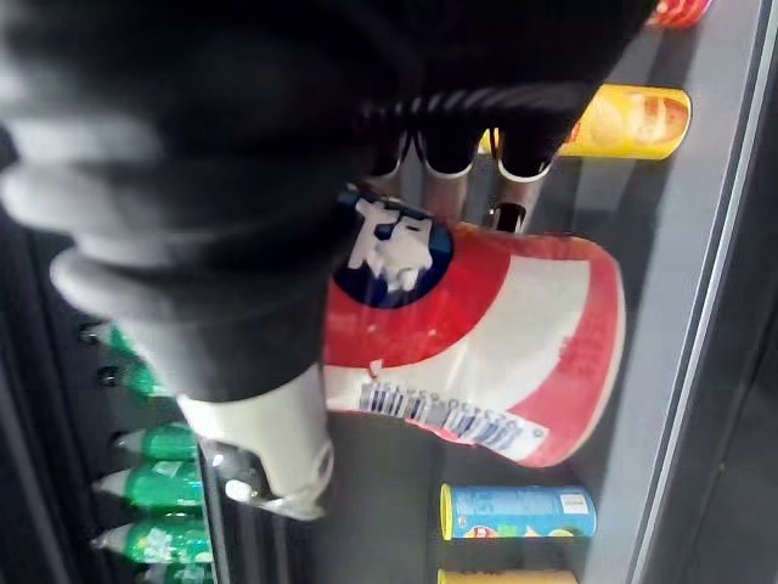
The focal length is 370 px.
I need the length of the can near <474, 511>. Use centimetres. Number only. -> 20.8
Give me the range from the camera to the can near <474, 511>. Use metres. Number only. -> 0.506
